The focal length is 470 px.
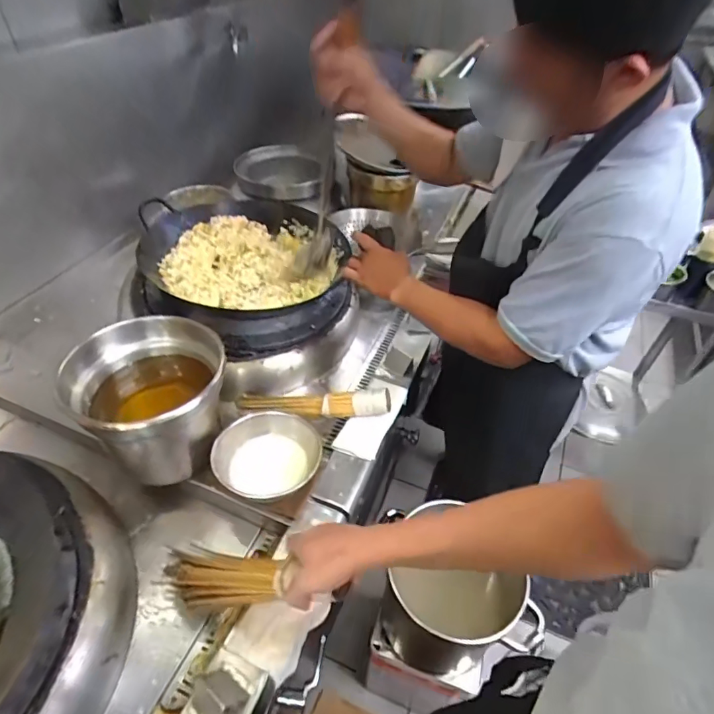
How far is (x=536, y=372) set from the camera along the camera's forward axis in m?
0.84

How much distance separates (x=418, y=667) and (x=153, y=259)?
1.00 m

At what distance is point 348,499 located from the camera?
2.543 ft

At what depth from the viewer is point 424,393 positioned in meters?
1.61

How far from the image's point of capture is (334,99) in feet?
2.83

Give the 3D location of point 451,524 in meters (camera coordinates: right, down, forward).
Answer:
(0.096, 0.171, 0.478)

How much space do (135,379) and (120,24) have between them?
1.05 metres

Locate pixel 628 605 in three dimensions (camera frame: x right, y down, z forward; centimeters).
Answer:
(13.8, 12.7, 23.9)

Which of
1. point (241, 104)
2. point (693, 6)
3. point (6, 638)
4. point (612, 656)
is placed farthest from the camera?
point (241, 104)

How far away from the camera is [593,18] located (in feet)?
1.90

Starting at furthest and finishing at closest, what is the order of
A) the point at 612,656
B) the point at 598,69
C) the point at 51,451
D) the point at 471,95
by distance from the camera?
1. the point at 471,95
2. the point at 51,451
3. the point at 598,69
4. the point at 612,656

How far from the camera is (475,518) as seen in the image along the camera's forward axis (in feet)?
1.54

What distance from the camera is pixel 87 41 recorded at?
1241mm

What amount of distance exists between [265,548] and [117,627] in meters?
0.23

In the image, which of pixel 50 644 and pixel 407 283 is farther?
pixel 407 283

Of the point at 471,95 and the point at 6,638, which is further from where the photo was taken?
the point at 471,95

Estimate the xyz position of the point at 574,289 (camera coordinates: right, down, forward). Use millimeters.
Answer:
(274, -85, 591)

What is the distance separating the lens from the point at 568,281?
0.59 meters

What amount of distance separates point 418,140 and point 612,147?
0.38 metres

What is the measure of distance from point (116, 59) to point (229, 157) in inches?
14.85

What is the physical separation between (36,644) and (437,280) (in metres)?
0.99

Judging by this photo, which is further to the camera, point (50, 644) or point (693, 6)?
point (50, 644)

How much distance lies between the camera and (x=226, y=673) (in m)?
0.60
